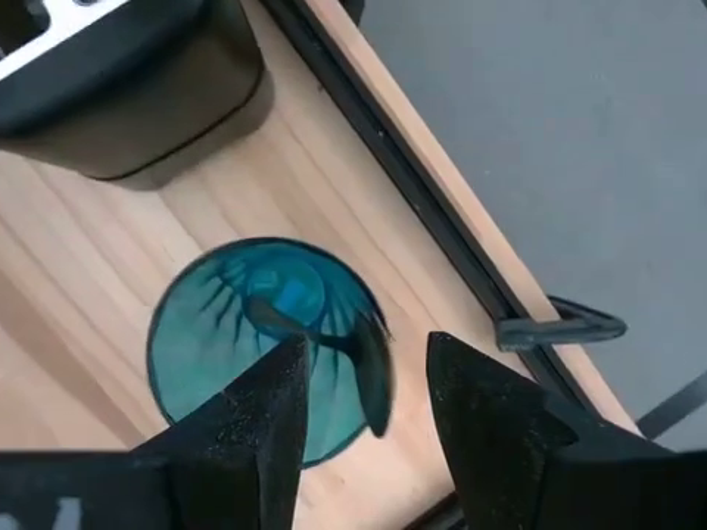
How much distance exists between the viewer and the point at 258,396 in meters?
0.07

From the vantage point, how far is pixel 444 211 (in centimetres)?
33.0

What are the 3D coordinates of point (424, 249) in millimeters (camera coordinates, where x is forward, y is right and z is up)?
(348, 51, 11)

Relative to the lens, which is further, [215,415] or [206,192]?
[206,192]

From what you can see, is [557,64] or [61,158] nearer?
[61,158]

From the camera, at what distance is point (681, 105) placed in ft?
4.19

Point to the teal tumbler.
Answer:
(255, 346)

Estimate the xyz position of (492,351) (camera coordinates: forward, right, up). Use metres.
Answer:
(0.356, 0.102, -0.064)

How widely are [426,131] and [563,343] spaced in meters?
0.17

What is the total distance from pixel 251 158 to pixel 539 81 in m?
1.12

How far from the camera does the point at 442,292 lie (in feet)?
1.15

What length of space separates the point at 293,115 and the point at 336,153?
0.04m

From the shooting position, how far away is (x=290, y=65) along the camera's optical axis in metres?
0.32

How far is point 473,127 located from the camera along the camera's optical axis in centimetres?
122.2

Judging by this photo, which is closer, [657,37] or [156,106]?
[156,106]

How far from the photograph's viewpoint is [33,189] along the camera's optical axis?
0.31 metres

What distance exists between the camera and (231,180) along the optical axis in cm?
32.7

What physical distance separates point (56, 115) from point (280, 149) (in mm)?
174
